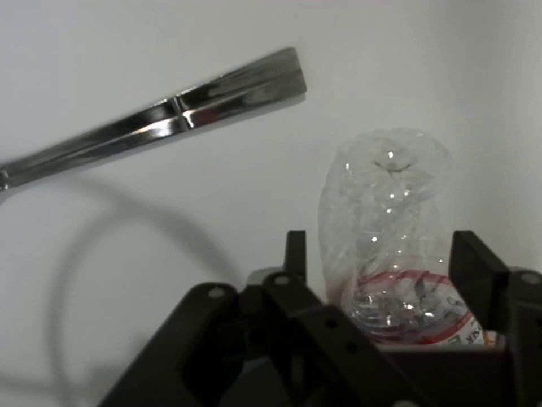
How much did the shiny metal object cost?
I can't tell its price from the photo.
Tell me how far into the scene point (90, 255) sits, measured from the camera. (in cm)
19 centimeters
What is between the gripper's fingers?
A clear, crinkled plastic item with a label
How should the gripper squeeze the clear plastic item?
Gently, to avoid crushing it
